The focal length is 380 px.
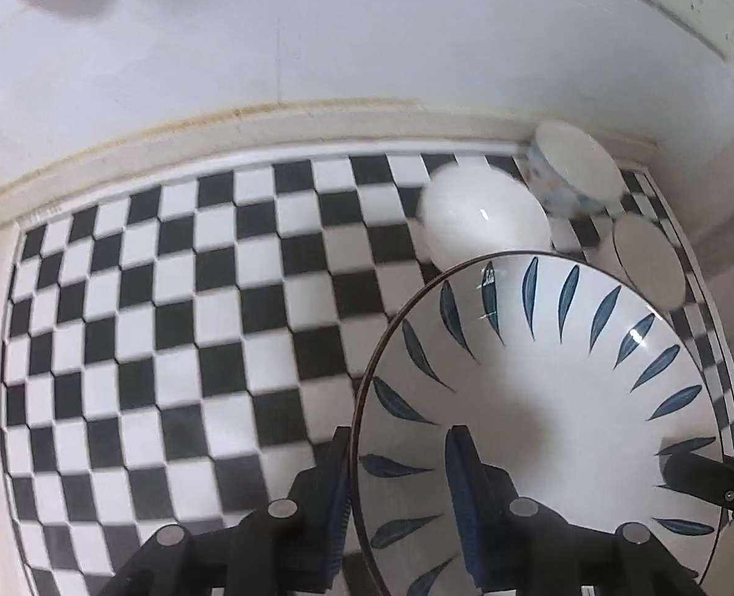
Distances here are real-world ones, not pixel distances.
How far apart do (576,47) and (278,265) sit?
0.370 meters

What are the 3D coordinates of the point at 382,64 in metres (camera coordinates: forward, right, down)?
(0.304, 0.010, -0.222)

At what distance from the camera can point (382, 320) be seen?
11.13 inches

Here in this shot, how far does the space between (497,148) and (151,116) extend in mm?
367

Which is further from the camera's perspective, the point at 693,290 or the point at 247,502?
the point at 693,290

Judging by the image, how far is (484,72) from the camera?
12.62 inches

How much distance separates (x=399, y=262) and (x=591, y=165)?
247 mm

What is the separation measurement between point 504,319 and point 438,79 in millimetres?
293

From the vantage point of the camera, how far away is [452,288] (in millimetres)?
140

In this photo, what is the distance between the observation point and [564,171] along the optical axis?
12.52 inches

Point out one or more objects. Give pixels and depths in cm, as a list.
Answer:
- white tiled wall [335,24]: 25.5 cm
- black-and-white chequered mat [163,301]: 26.9 cm

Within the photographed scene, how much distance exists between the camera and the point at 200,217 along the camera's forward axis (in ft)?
0.991

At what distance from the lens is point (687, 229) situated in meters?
0.415

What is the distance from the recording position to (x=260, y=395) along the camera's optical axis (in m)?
0.250

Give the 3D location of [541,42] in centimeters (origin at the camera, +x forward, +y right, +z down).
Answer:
(27.9, 16.5, -26.1)

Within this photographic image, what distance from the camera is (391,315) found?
285mm

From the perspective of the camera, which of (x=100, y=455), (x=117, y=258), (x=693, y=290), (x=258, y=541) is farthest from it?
(x=693, y=290)

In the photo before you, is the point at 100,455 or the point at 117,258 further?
the point at 117,258
